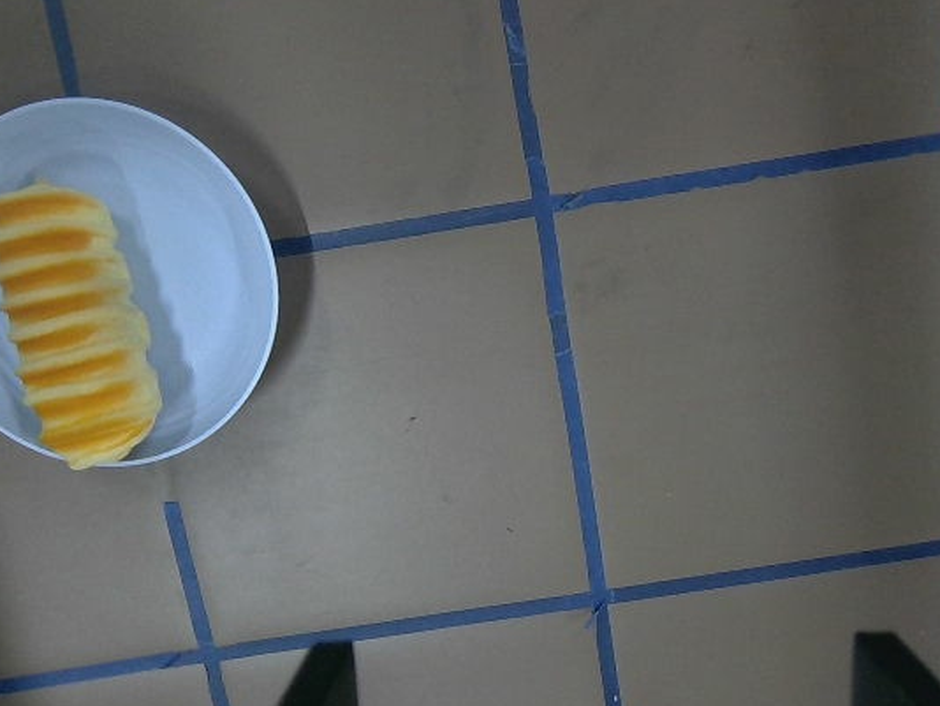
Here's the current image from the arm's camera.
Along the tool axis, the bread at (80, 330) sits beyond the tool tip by 10.8 in.
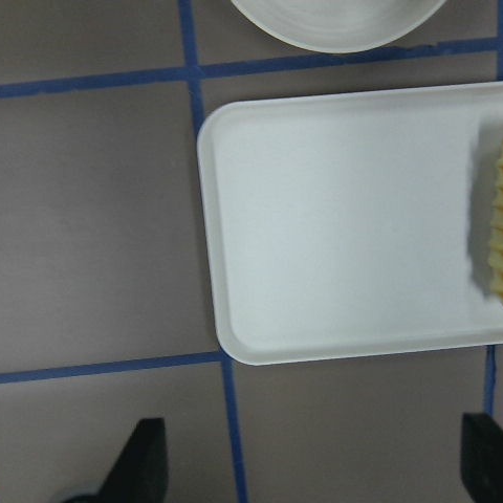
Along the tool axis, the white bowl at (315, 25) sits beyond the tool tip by 8.9 in.
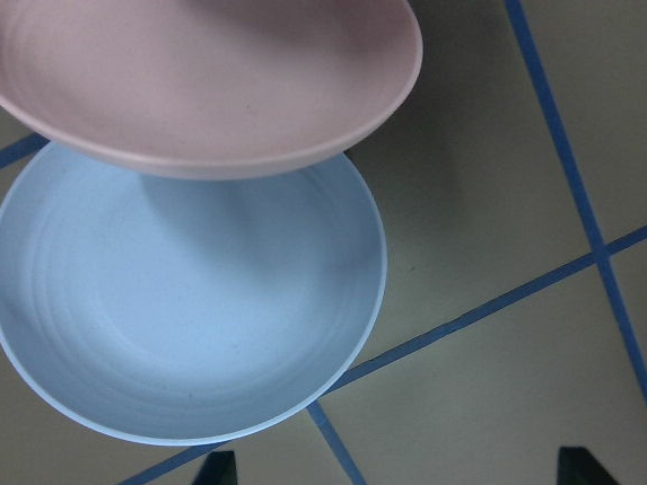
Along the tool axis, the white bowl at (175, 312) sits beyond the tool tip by 5.3 in.
